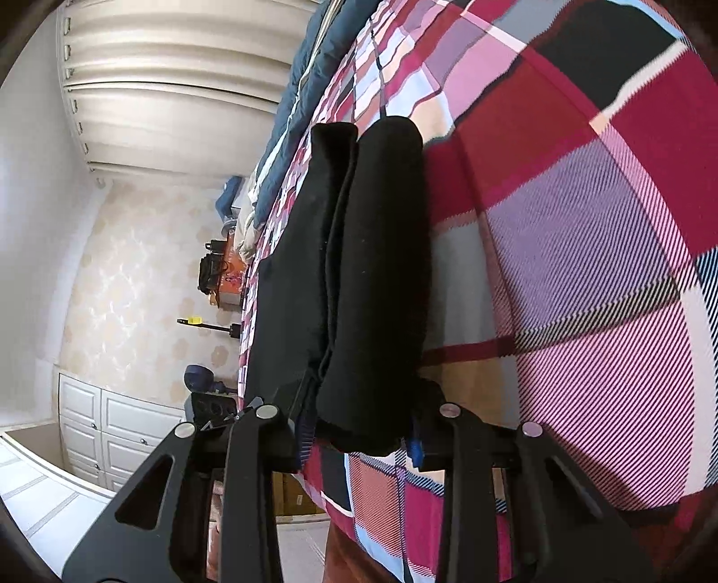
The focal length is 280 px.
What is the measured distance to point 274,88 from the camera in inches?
47.99

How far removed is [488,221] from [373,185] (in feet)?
0.15

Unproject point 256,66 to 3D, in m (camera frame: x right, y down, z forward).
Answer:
(-0.557, -1.238, 1.068)

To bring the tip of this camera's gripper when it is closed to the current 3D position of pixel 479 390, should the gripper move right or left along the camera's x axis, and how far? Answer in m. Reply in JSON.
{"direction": "right", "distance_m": 0.041}

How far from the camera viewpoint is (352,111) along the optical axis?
32.1 centimetres

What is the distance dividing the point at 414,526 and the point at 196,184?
264.1 centimetres

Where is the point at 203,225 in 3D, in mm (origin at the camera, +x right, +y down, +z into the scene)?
(-1406, -595, 2191)

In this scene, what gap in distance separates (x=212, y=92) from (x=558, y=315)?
1819 mm

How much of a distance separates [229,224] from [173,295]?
0.77 meters

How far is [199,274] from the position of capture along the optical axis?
6.430ft

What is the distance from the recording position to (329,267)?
130 millimetres

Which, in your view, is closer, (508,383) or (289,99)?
(508,383)

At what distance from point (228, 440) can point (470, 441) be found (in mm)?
70

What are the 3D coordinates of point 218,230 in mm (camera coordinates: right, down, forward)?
(-1262, -549, 2251)

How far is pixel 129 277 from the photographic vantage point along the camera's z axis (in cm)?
178.4

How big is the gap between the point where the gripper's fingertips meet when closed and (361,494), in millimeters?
84

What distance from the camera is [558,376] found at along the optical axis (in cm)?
6.1

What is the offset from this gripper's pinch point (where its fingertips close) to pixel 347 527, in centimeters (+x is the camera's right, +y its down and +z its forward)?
(-0.8, 12.4, 0.8)

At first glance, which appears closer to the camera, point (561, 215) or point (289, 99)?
point (561, 215)

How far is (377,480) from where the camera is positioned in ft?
0.40

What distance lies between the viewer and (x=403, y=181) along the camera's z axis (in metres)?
0.11

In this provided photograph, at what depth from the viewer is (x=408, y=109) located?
0.578ft

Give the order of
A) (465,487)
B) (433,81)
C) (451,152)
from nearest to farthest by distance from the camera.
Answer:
(465,487), (451,152), (433,81)

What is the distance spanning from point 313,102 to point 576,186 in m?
0.79

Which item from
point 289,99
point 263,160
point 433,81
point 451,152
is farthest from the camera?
point 263,160

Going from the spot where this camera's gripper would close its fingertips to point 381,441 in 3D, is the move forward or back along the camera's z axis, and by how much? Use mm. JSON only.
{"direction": "back", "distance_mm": 47}

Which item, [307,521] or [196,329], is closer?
[307,521]
